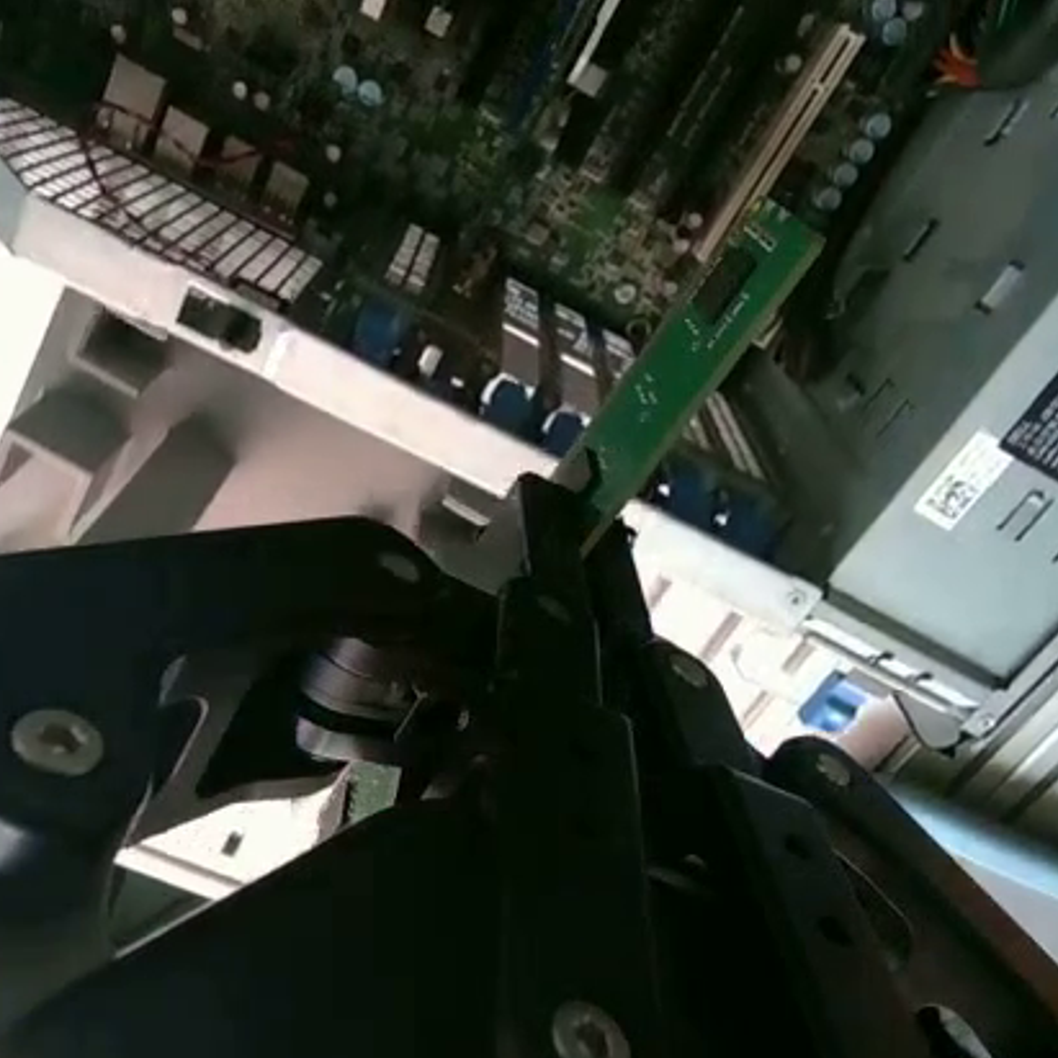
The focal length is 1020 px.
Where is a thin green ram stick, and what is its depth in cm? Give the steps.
Pixel: (706, 335)
Edge pixels: (592, 484), (797, 219)
Apparent size = √((797 - 592)² + (484 - 219)²) = 335 px
Physical size ≈ 4.8 cm
Depth = focal length × physical size / apparent size = 1020 × 4.8 / 335 = 14.6 cm
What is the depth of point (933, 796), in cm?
50.3
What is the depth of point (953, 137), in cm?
32.8
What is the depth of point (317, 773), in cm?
11.1
